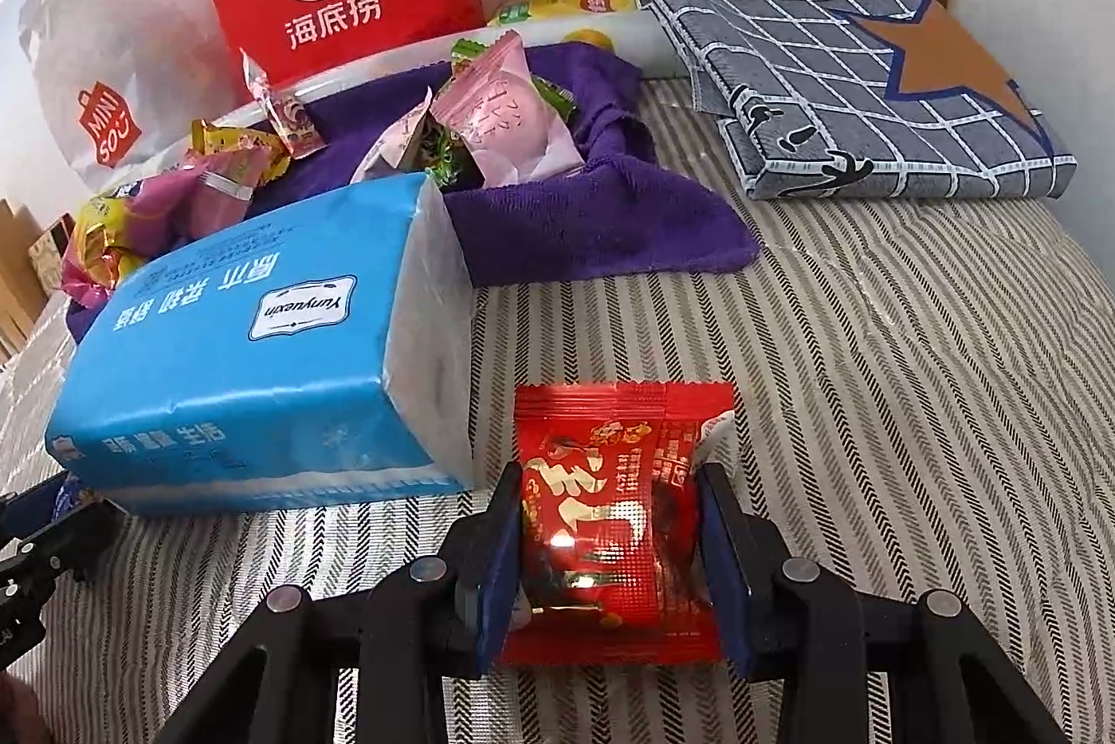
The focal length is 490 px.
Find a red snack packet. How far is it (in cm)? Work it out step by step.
Pixel: (606, 455)
Endpoints: (524, 519), (698, 527)
Size in pixels = sqrt((698 - 524)**2 + (527 - 519)**2) = 174 px
True size ~ 3.7 cm
Distance = focal length * true size / size in pixels = 490 * 3.7 / 174 = 10.4 cm
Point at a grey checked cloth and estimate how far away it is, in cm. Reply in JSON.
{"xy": [827, 106], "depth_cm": 20.3}
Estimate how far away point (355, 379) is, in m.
0.08
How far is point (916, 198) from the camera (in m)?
0.21
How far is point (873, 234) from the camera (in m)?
0.20
